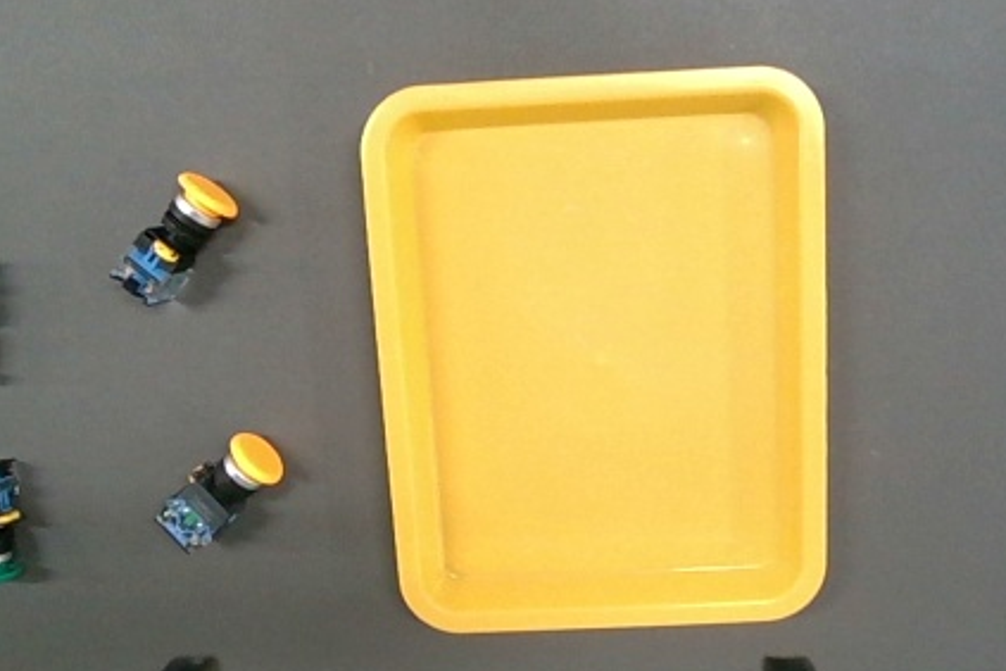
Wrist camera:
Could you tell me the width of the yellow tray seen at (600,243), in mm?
Around 263 millimeters
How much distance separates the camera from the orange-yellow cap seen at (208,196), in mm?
Around 539 millimeters
